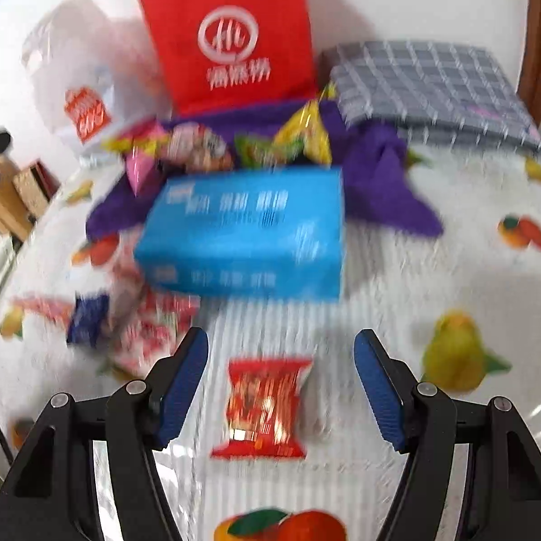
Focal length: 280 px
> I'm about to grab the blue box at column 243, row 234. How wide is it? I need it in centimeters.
Roughly 10.1 centimeters.
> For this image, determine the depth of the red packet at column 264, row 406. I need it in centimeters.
14.5 centimeters from the camera.
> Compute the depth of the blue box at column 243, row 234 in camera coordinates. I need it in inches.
Roughly 7.0 inches.
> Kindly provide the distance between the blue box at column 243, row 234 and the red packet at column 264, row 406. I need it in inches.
4.2 inches
